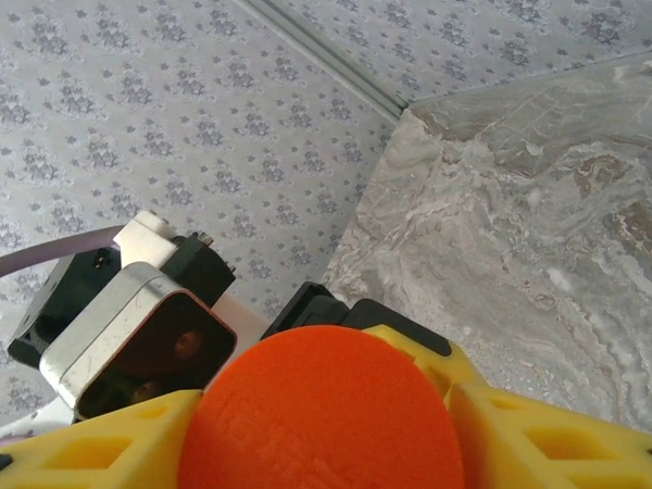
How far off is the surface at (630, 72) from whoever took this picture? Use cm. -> 45.7
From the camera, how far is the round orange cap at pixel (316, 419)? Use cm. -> 7.3
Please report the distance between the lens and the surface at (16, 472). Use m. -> 0.059
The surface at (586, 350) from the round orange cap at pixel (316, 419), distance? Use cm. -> 38.5
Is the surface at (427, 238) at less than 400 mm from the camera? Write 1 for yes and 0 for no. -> 0
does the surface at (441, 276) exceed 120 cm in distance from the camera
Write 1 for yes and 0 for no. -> 0
